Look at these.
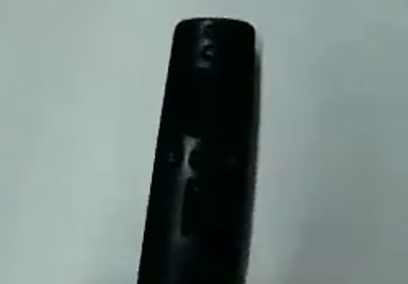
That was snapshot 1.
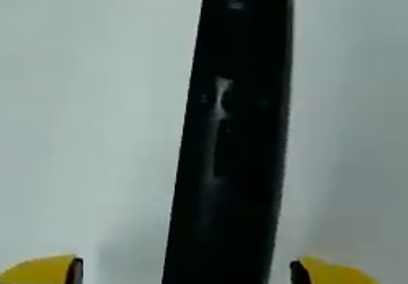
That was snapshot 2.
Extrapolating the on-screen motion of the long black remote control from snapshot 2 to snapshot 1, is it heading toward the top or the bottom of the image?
the bottom

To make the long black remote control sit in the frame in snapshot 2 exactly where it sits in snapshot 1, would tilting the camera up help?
yes

